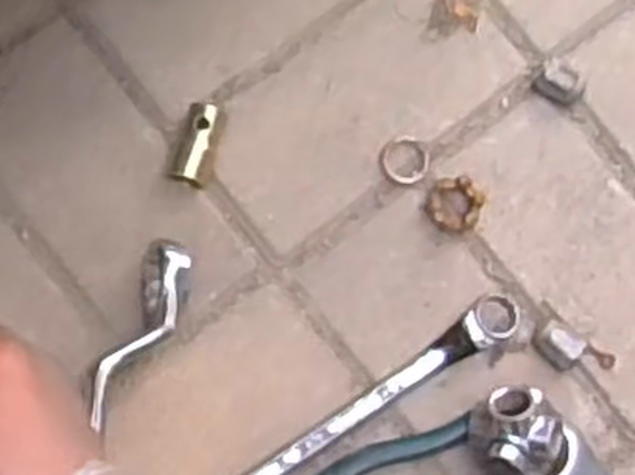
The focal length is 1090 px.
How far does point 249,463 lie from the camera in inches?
23.29

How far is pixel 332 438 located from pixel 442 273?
115mm

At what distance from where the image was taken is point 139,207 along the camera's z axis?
2.001 ft

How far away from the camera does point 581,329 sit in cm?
62.8

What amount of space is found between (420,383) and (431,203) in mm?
103

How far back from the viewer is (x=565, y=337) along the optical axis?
1.993 feet

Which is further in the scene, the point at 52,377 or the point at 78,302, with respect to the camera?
the point at 78,302

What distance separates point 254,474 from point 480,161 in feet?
0.726

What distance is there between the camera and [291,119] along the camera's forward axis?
2.076 feet

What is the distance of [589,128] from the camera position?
2.136 feet

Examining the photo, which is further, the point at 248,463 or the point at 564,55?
the point at 564,55

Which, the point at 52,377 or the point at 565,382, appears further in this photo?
the point at 565,382

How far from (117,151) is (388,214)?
6.23 inches

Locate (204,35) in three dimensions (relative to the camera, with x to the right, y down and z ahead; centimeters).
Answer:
(-6.6, -11.7, 63.1)

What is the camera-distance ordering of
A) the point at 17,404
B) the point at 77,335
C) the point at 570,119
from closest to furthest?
the point at 17,404
the point at 77,335
the point at 570,119

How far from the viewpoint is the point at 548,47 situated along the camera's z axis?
2.158ft

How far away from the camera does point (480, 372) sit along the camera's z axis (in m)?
0.614

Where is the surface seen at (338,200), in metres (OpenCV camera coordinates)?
(0.012, -0.021, 0.626)

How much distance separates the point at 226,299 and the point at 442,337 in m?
0.122

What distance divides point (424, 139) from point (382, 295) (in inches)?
3.73

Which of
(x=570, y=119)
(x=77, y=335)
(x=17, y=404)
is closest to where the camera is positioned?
(x=17, y=404)

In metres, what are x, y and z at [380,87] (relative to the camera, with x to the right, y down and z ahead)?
(0.036, -0.087, 0.640)

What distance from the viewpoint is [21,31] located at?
62.1cm
